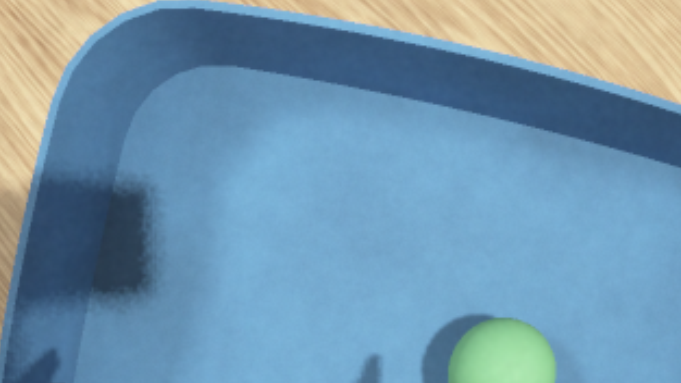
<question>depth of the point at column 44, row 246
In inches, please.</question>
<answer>About 7.1 inches</answer>
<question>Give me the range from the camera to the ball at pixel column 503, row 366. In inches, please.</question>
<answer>About 7.2 inches</answer>
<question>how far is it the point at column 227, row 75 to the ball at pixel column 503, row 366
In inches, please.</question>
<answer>About 6.0 inches</answer>
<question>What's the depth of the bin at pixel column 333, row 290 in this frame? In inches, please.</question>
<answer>About 8.9 inches</answer>
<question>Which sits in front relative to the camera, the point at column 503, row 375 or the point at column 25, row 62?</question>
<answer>The point at column 503, row 375</answer>
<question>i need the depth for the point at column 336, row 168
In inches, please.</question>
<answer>About 9.1 inches</answer>
